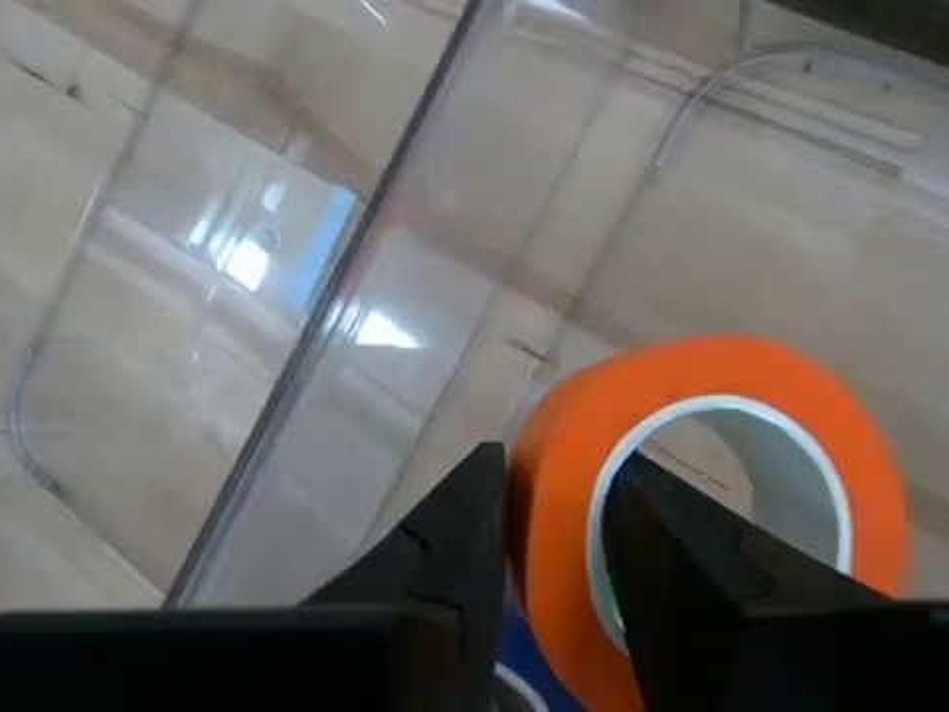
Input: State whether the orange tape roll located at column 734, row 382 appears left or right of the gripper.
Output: Right
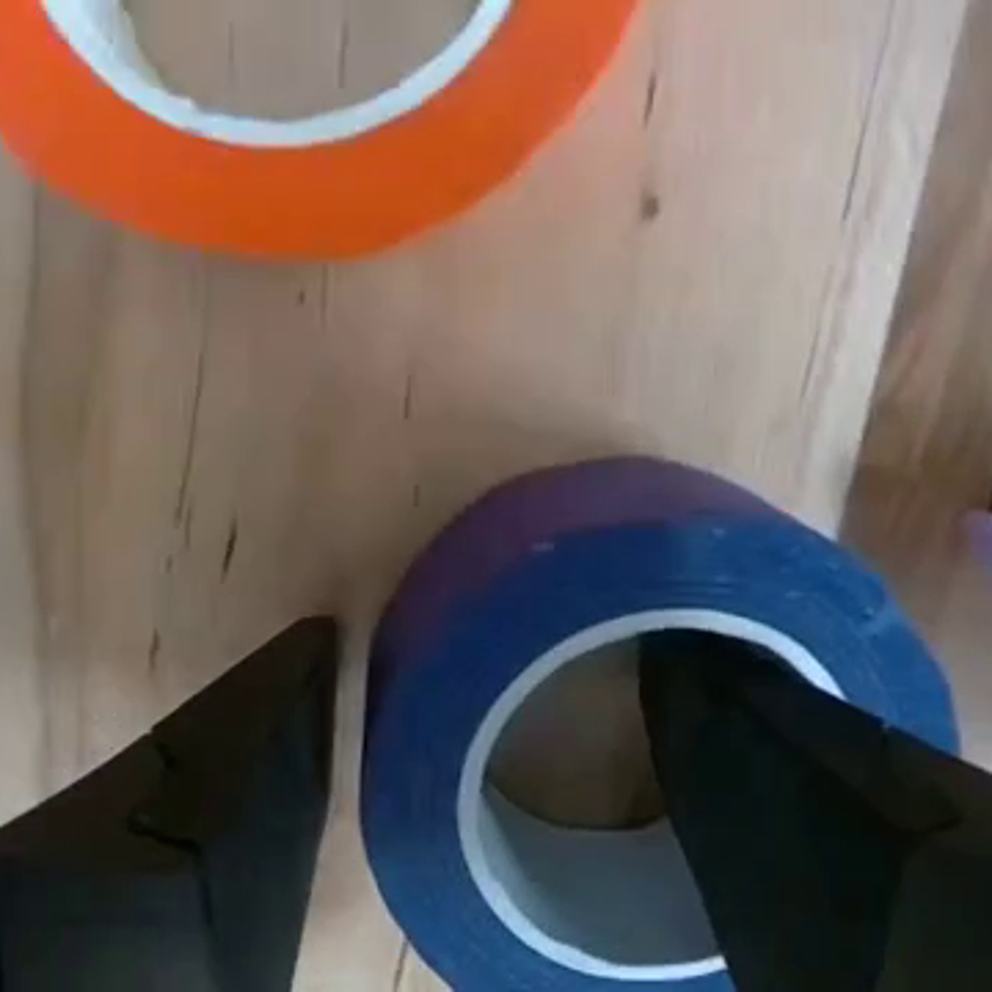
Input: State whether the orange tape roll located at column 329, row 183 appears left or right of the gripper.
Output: Left
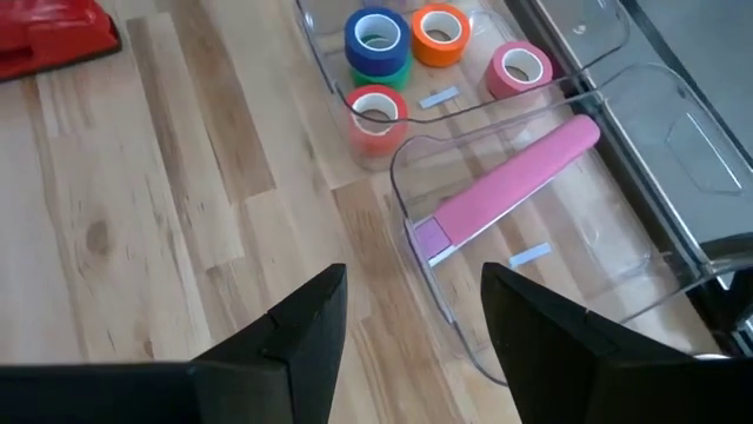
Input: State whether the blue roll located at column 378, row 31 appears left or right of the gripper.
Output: Left
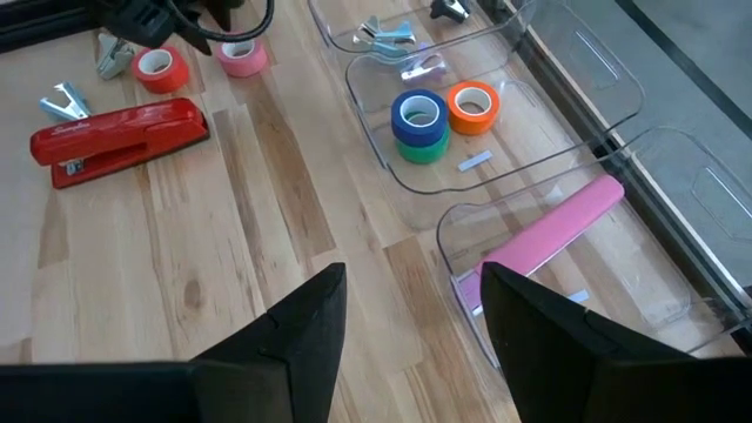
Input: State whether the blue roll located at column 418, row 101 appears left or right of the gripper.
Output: Right
